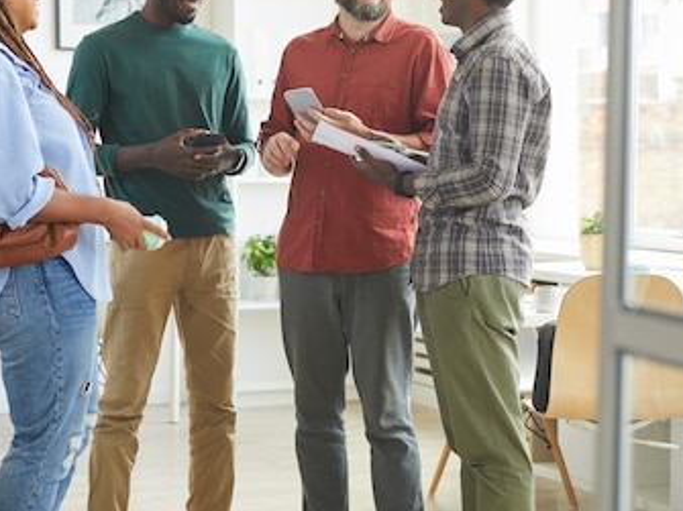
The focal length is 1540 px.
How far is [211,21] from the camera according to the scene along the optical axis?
7.21 m

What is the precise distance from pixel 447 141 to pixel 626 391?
1.91 metres

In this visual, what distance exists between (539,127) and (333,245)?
668mm

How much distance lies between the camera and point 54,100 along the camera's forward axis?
327cm

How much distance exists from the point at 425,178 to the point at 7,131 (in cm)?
89

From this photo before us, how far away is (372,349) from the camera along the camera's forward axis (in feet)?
12.4

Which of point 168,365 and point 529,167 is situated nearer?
point 529,167

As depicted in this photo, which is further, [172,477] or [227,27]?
[227,27]

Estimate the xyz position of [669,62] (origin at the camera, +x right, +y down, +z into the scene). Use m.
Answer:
(0.34, -0.20, 1.59)

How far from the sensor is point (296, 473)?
5.47 m

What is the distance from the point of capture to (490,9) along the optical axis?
335 centimetres

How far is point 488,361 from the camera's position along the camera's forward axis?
335 centimetres

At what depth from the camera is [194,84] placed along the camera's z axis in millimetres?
3926

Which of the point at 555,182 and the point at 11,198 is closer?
the point at 11,198

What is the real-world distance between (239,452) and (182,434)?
47 centimetres

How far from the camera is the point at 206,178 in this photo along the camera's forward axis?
3.94 metres

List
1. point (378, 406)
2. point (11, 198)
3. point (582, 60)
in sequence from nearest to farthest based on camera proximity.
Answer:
1. point (11, 198)
2. point (378, 406)
3. point (582, 60)

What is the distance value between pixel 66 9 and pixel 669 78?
18.3 ft

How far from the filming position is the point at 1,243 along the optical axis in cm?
310

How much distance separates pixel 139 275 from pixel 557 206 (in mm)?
3138

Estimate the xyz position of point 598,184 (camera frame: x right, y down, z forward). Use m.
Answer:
(1.06, -0.29, 6.30)

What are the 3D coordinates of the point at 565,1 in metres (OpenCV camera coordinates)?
(1.02, -1.16, 6.93)

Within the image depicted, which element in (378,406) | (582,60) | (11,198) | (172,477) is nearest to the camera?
(11,198)
